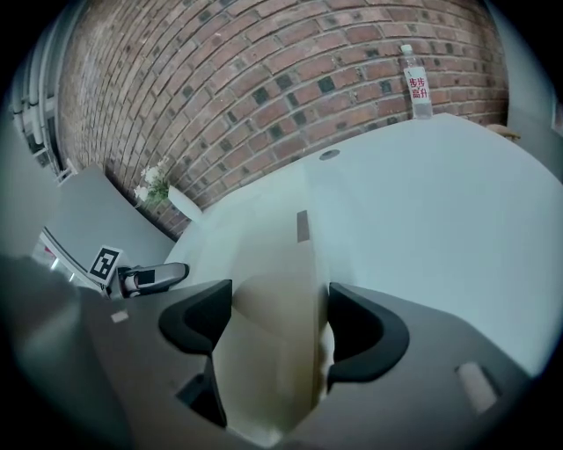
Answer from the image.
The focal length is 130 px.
Out of the spot at pixel (193, 116) and the spot at pixel (180, 177), which is closer in?
=> spot at pixel (193, 116)
Checking: how far is the spot at pixel (246, 156) from my camera right now? Report lengths in cm. Number only.
=> 44
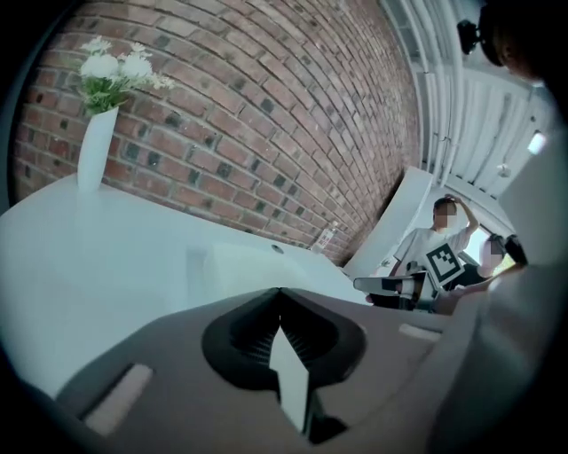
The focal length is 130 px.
Out of the spot at pixel (256, 159) and the spot at pixel (213, 256), which is closer in?
=> spot at pixel (213, 256)
Checking: how far is the spot at pixel (261, 161) from my camera right now? Report lengths in cm. Number only.
=> 41
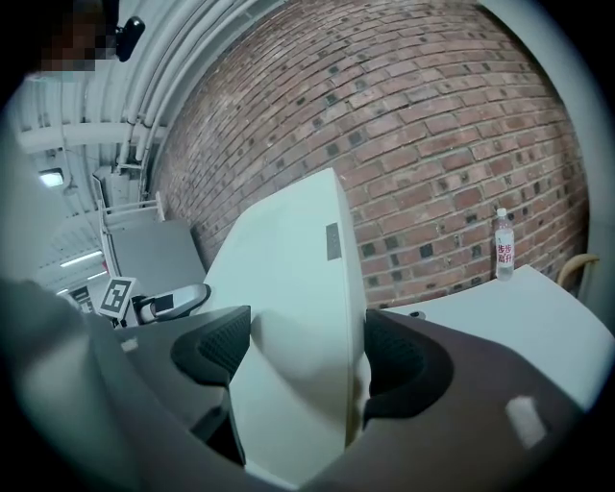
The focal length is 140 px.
Out of the spot at pixel (295, 257) and the spot at pixel (391, 164), which is closer in?
=> spot at pixel (295, 257)
Checking: how far is the spot at pixel (412, 136) from my camera right now? Report lengths in cm. Number only.
=> 31
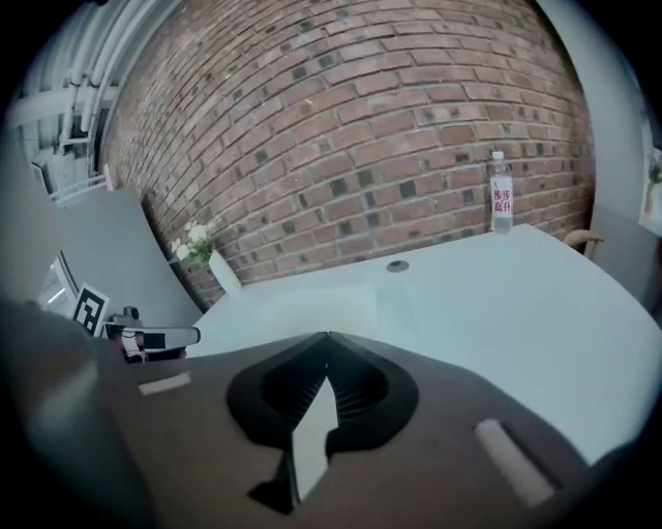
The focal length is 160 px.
Out of the spot at pixel (277, 260) and the spot at pixel (461, 215), which is closer in?
=> spot at pixel (461, 215)
Checking: how far is the spot at pixel (221, 304) from my camera right now? Report lengths in cm. Number only.
=> 57
